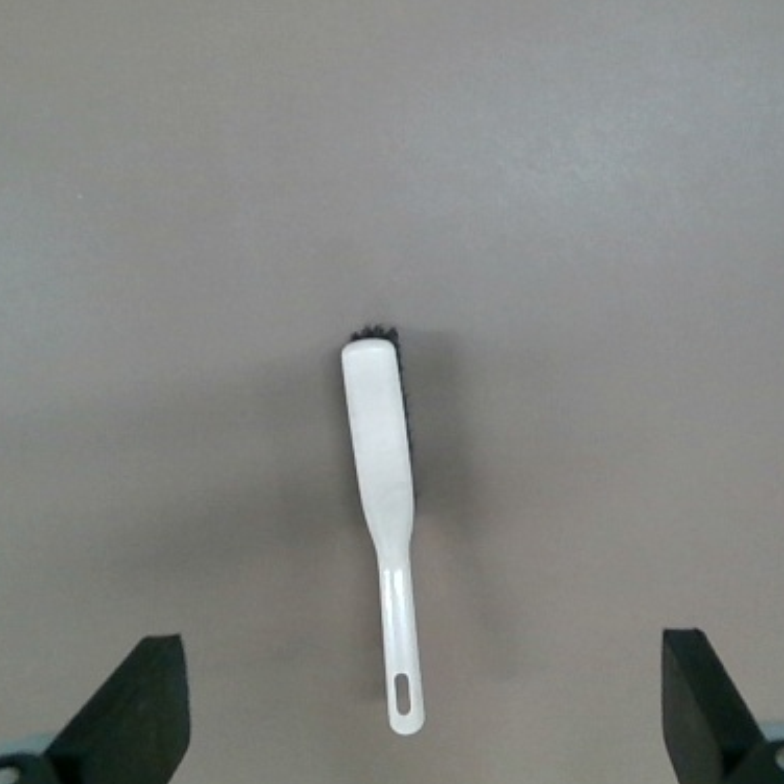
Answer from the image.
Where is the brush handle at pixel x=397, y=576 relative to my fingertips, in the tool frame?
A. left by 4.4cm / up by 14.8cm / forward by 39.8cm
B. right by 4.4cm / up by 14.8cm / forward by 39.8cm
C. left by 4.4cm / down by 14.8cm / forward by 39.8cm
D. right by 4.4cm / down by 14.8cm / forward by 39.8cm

C

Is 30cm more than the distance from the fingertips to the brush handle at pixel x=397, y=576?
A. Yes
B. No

B

